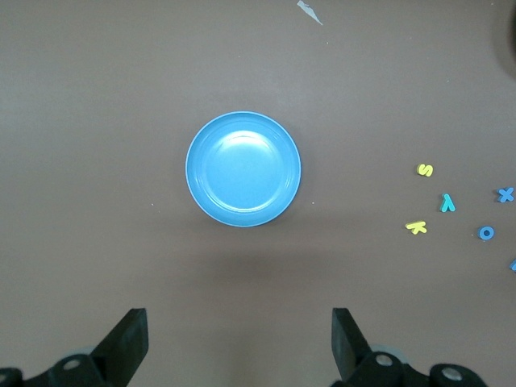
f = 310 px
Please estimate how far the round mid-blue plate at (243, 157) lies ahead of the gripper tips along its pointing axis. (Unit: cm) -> Roughly 39.5 centimeters.
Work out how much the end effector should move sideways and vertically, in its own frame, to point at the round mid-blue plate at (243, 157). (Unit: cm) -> Left: 2.1 centimeters; up: 9.7 centimeters.
